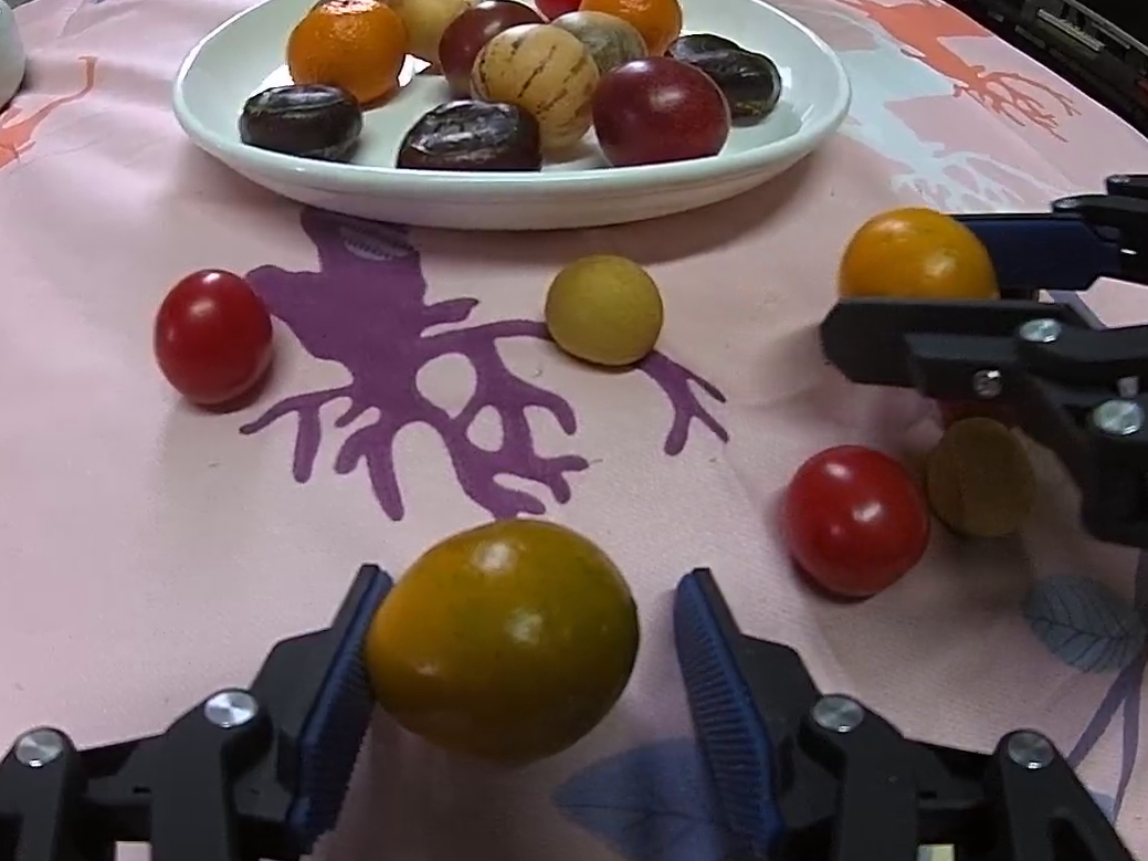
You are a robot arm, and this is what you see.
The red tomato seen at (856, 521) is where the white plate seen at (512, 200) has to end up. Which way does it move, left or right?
Right.
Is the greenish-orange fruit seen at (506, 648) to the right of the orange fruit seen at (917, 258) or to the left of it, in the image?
Left.
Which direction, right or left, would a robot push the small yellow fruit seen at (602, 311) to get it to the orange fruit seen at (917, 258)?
Right.
